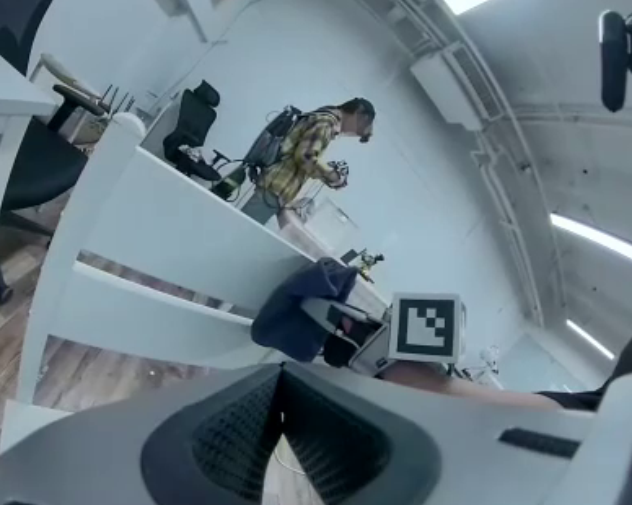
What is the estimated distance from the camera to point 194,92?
186.0 cm

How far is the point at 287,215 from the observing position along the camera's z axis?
1283 mm

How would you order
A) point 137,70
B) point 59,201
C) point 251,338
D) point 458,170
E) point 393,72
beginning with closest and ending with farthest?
1. point 251,338
2. point 59,201
3. point 137,70
4. point 393,72
5. point 458,170

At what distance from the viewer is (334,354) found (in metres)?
0.306

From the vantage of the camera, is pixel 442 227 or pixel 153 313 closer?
pixel 153 313

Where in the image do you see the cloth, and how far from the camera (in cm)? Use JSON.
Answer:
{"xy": [292, 302], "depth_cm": 31.8}

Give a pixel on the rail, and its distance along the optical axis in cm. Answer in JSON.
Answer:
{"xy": [170, 230], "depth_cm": 18.9}

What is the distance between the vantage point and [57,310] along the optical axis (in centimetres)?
15.5

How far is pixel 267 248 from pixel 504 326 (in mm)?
6402

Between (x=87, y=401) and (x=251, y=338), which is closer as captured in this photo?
(x=251, y=338)

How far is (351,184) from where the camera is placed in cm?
282.9

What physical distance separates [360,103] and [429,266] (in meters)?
2.790

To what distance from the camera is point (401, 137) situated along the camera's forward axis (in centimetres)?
275.3

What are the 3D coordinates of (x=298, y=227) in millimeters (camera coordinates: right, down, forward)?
(-84, -126, 1213)

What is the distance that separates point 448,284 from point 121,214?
4317 millimetres

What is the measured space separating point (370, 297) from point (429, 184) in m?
2.279

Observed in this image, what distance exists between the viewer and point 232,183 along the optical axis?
53.45 inches

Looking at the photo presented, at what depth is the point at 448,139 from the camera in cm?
289.5

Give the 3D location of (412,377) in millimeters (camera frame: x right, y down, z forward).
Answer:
(100, 124, 229)
